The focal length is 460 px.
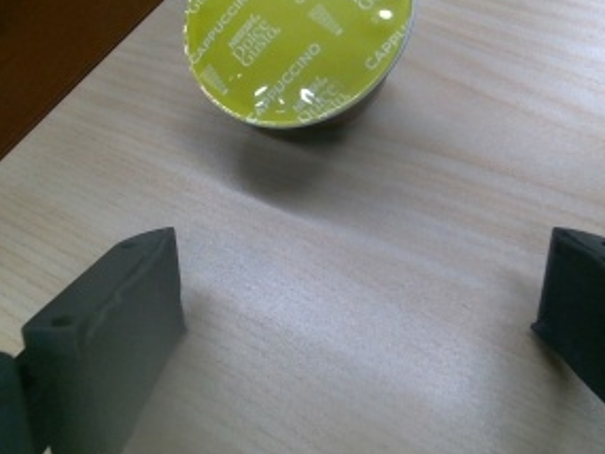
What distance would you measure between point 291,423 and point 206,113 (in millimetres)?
86

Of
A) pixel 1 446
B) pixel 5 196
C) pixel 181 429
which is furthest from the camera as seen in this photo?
pixel 5 196

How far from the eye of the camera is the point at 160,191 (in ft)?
0.394

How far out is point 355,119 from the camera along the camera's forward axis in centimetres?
12.9

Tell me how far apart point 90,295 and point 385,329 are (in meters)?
0.061

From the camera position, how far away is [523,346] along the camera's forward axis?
98 mm

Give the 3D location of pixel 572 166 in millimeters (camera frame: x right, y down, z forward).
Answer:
(72, -16, 119)

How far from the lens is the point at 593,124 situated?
125mm

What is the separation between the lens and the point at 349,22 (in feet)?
0.311

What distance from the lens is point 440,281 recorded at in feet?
0.347

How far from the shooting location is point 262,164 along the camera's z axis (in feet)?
0.404

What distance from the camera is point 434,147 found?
12.4 cm

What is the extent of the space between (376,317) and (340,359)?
1.2cm

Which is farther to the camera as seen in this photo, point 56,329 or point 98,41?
point 98,41

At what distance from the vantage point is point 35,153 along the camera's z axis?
12.8 cm

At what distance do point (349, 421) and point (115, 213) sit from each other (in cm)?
7.5

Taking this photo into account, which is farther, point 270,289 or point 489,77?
point 489,77

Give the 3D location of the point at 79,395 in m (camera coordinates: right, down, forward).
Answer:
(-0.029, 0.022, 0.061)

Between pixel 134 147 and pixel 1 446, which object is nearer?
pixel 1 446

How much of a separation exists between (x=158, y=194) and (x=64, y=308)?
6.0 cm

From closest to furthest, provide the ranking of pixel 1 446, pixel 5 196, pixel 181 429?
pixel 1 446, pixel 181 429, pixel 5 196

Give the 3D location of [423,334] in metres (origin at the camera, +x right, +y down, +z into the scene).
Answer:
(0.027, 0.024, 0.100)

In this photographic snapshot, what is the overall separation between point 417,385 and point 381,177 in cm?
5.2
